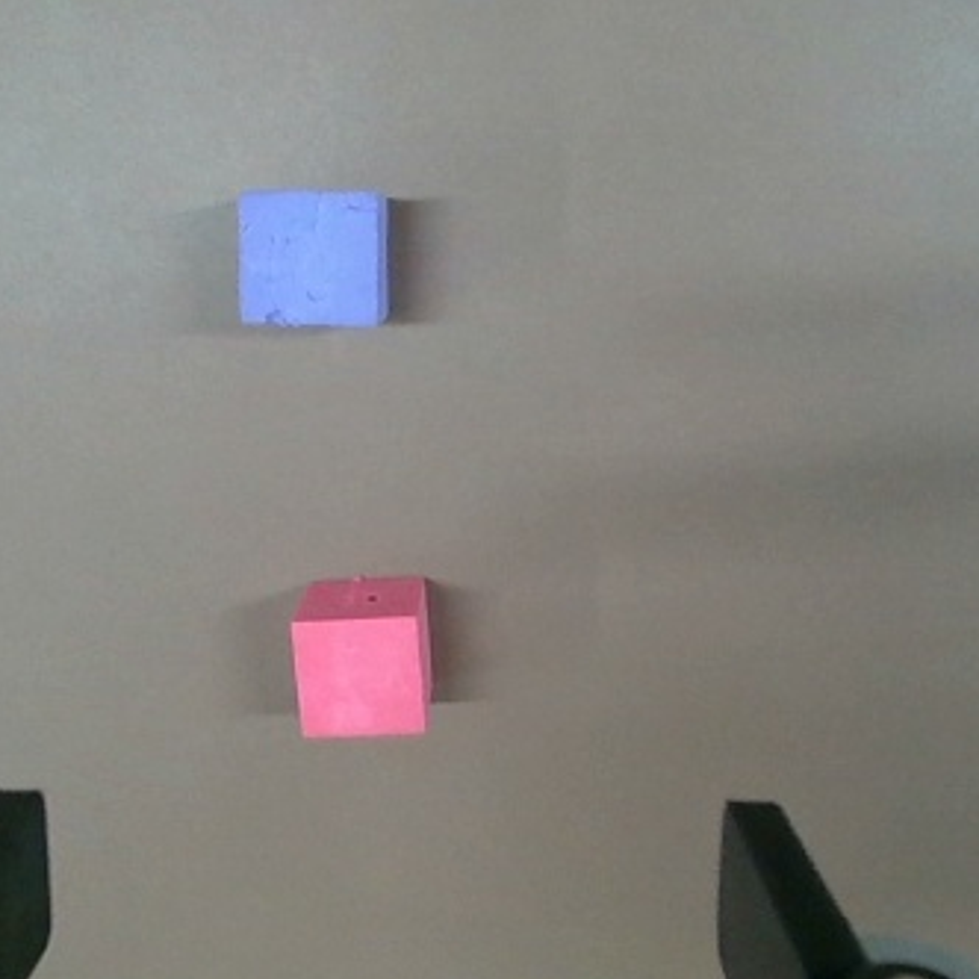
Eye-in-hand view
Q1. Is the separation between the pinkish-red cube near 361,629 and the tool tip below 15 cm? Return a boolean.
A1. false

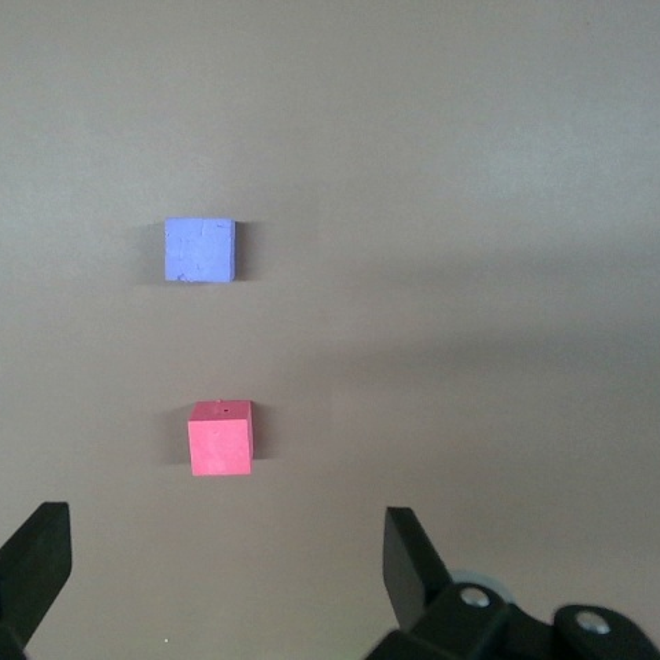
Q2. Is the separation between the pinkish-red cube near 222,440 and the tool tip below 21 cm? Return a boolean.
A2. false

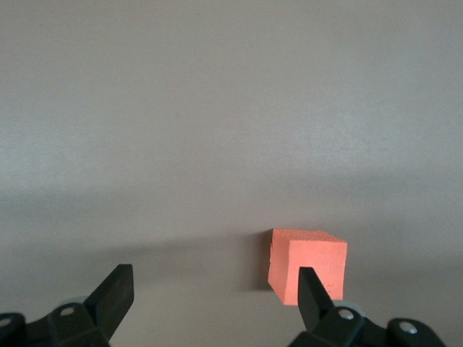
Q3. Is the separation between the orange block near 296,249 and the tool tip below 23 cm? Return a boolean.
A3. true

